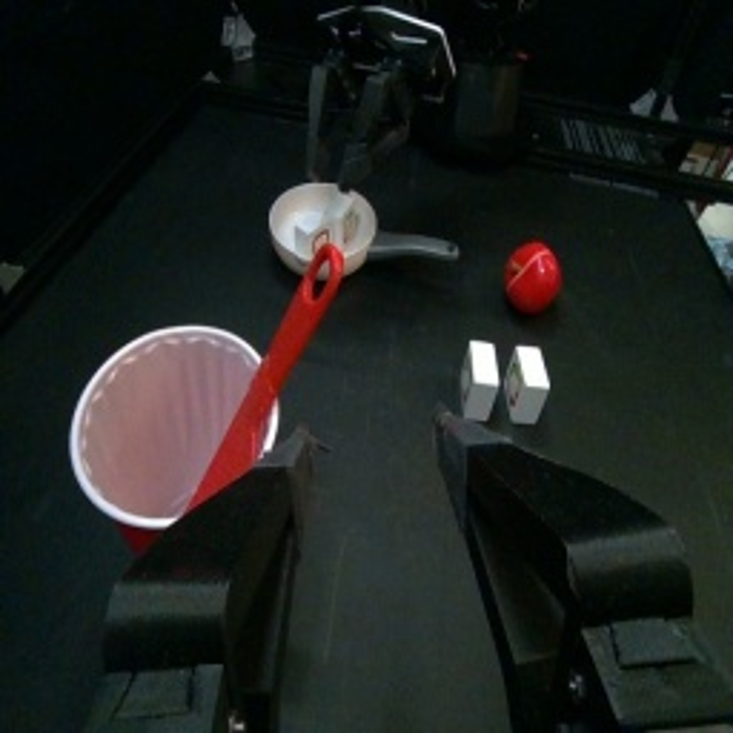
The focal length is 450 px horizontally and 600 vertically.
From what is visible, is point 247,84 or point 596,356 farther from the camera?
point 247,84

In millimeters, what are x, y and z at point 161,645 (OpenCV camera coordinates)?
(-28, 29, 61)

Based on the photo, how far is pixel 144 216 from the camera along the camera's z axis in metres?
0.53

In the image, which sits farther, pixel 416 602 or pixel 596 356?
pixel 596 356

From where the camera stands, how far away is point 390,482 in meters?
0.36

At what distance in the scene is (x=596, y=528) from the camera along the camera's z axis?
0.219 feet

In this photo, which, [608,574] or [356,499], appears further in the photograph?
[356,499]

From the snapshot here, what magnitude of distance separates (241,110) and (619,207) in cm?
57.5

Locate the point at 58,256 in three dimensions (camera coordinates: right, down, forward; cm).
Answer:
(-32.3, -8.9, 46.4)

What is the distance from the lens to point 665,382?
44.2cm

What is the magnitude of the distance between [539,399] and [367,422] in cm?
14.7

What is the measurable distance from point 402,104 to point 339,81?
0.06 metres

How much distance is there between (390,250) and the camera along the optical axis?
488mm

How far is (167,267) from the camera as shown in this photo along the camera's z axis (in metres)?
0.48

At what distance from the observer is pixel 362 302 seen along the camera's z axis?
0.47 m

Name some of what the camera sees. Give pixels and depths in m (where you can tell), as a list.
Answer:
- red spoon (299, 316)
- red cup (173, 430): 0.261 m

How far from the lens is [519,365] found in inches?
15.23
